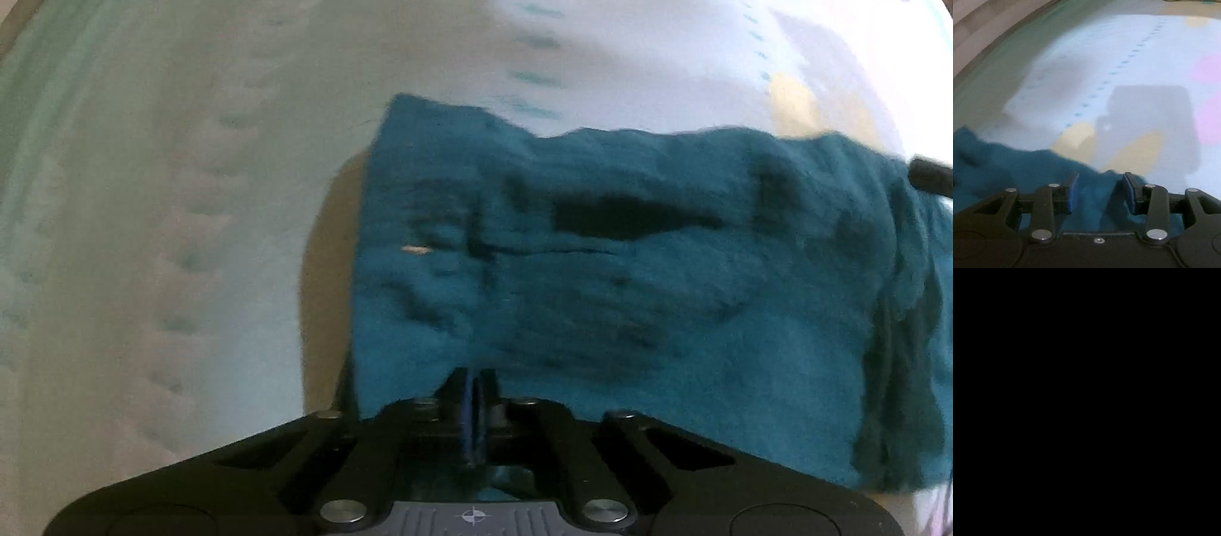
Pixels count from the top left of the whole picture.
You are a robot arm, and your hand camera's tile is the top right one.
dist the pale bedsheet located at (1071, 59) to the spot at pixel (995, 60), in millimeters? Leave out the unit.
319

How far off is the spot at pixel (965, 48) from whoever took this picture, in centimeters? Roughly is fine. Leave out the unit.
53

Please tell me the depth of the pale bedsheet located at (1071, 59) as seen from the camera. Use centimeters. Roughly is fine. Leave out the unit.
36

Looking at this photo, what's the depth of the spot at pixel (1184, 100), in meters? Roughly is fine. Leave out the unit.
0.22

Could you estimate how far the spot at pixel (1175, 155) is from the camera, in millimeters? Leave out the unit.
182

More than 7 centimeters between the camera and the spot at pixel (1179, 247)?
No.

